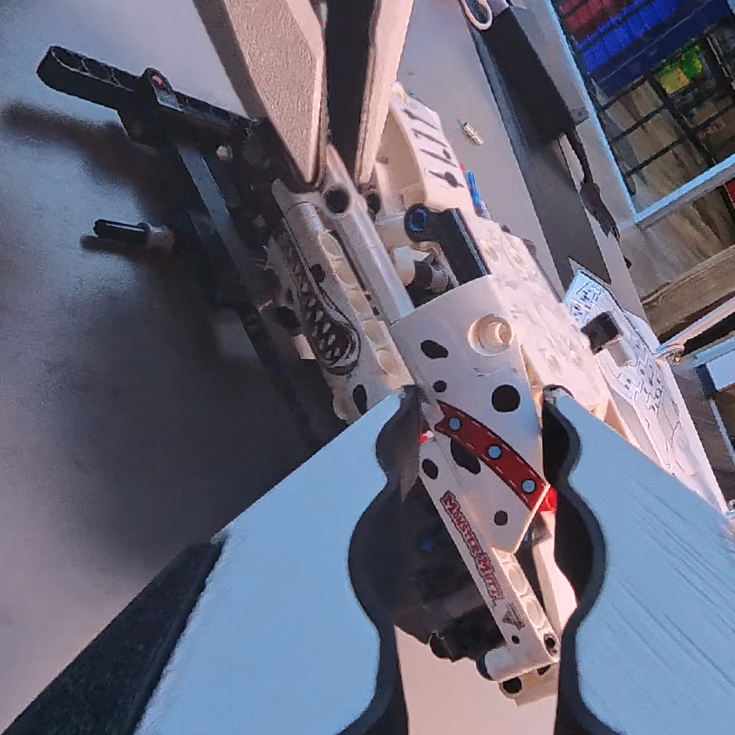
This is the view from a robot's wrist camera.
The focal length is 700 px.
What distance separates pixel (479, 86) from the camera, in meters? about 0.526 meters
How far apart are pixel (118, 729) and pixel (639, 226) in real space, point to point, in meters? about 4.437 meters
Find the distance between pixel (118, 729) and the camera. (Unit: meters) about 0.070 meters
